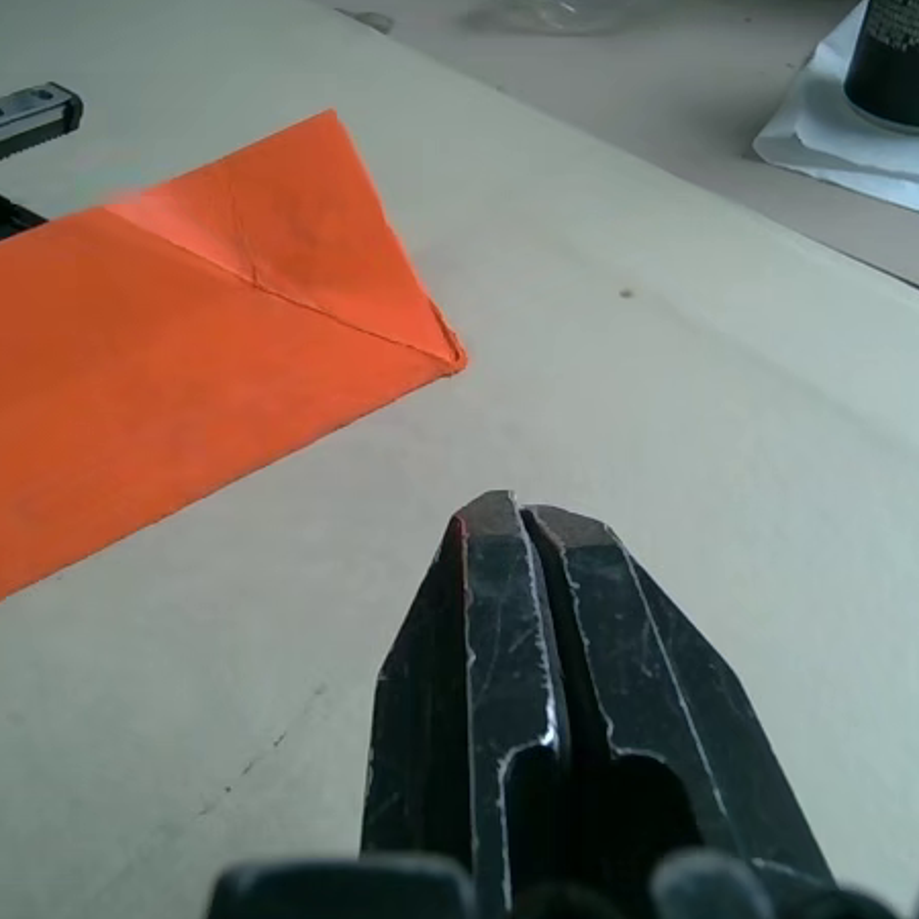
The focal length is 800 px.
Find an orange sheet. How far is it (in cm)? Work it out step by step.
Location: (33, 397)
Edge pixels: (28, 233), (168, 512)
Apparent size = sqrt((168 - 28)^2 + (512 - 233)^2) = 312 px
True size ≈ 7.4 cm
Distance from the camera = focal length * true size / apparent size = 800 * 7.4 / 312 = 19.0 cm
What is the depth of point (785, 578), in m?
0.17
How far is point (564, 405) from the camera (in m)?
0.21
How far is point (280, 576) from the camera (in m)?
0.18
